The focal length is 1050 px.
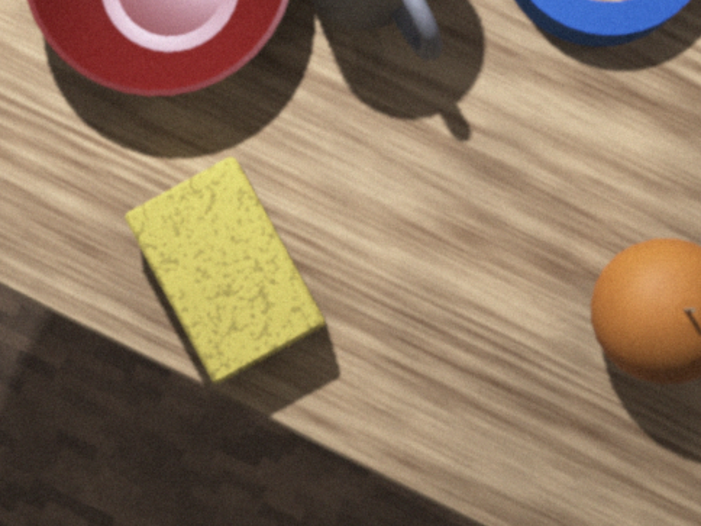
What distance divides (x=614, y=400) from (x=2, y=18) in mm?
395

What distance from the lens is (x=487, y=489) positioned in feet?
1.86

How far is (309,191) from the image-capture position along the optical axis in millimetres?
575

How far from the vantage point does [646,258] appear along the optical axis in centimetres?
51.6

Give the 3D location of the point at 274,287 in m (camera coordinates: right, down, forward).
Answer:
(-0.039, 0.013, 0.537)

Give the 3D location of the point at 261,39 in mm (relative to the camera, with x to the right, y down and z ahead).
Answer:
(-46, -114, 539)

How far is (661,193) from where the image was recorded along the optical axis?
57.4 centimetres

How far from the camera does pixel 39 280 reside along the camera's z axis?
0.57 m

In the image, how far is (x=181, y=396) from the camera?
1.47 metres

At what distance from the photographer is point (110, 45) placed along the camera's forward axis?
568 mm

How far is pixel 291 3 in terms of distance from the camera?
581mm
